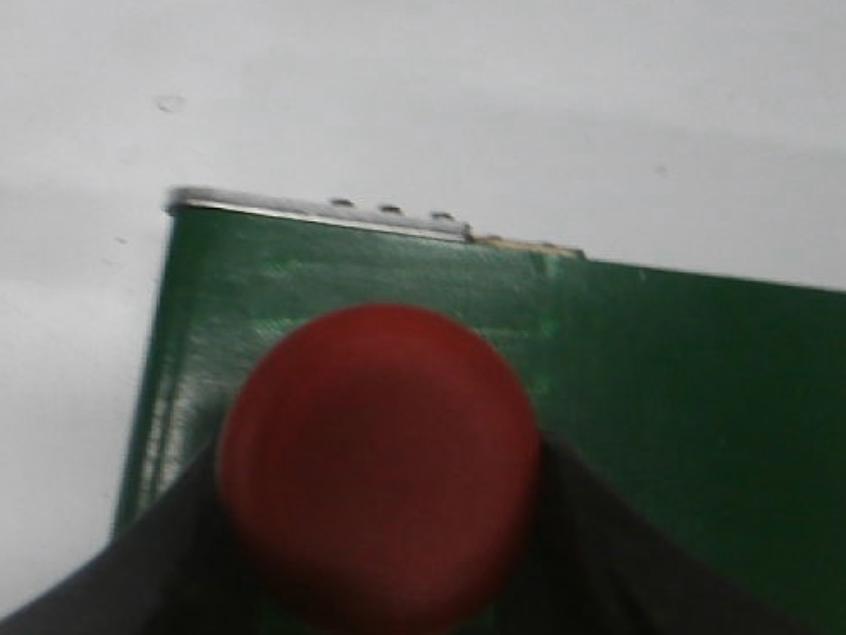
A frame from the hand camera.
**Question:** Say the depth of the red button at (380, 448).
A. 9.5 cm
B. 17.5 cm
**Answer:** A

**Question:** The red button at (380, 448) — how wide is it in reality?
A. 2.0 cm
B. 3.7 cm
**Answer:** B

